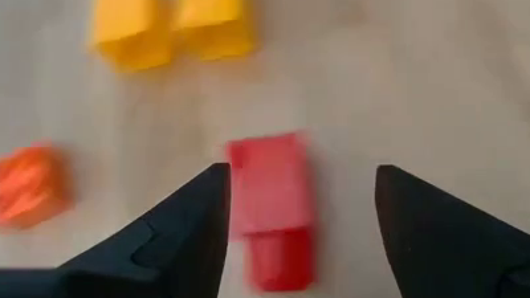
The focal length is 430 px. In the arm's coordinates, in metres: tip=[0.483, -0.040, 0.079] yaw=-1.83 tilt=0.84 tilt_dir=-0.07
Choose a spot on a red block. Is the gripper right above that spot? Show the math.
Red block: at (273, 207)
Spot straight below the gripper: (332, 245)
Error right in the image ≈ -0.018 m
Error up in the image ≈ 0.009 m
Image right, in the arm's axes = (cos(yaw), sin(yaw)) = (cos(-1.83), sin(-1.83)) = (-0.256, -0.967)
Image up, in the arm's axes = (-sin(yaw), cos(yaw)) = (0.967, -0.256)
Move = error right · image right + error up · image up = -0.018 · (-0.256, -0.967) + 0.009 · (0.967, -0.256) = (0.013, 0.015) m
Target = tip + move = (0.483, -0.040) + (0.013, 0.015) = (0.496, -0.025) m
Length of the move = √(0.013² + 0.015²) = 0.01985 m
Lined up (within 0.02 m)? 0.01985 < 0.02, so yes
